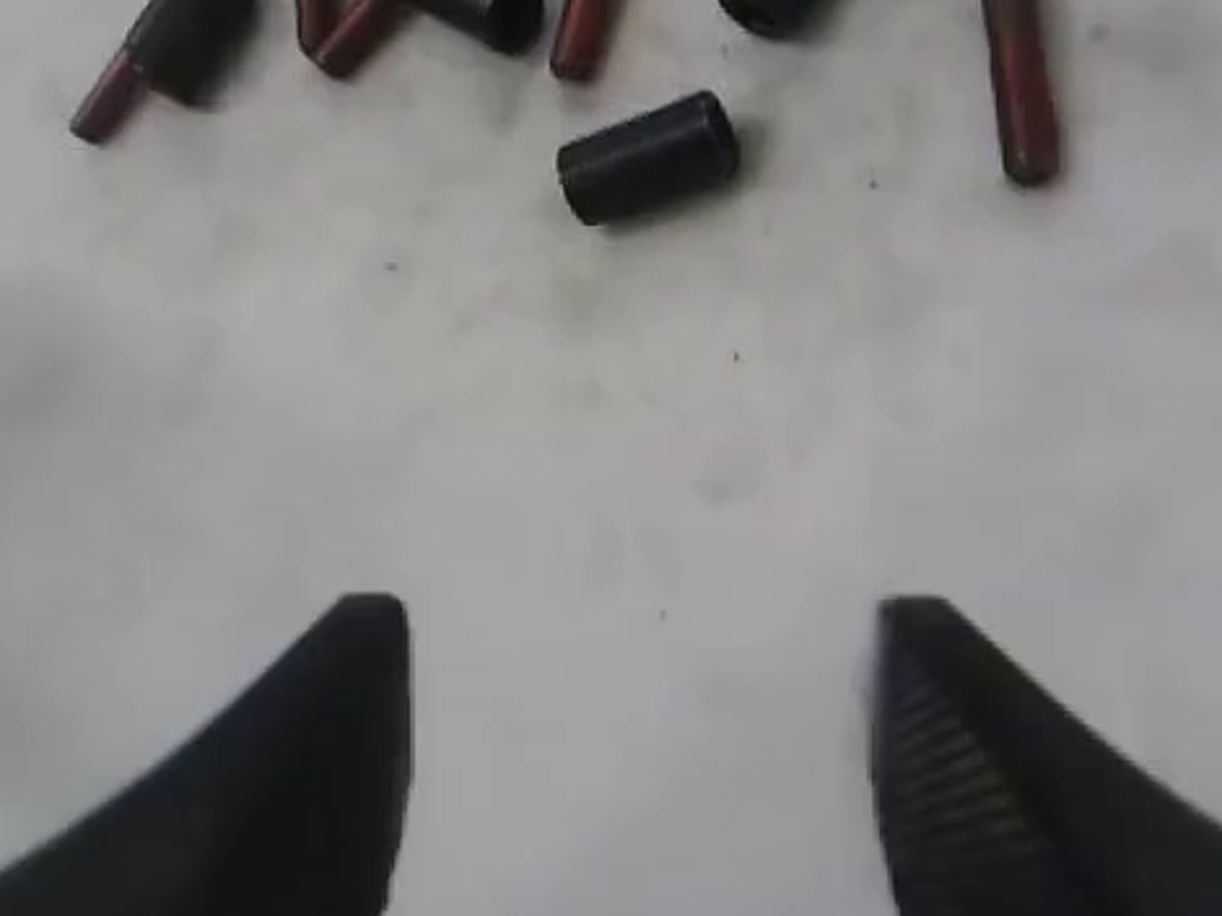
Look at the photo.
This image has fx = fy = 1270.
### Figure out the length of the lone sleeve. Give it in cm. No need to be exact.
4

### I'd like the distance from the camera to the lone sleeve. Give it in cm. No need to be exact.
25

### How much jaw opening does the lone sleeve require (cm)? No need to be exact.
2

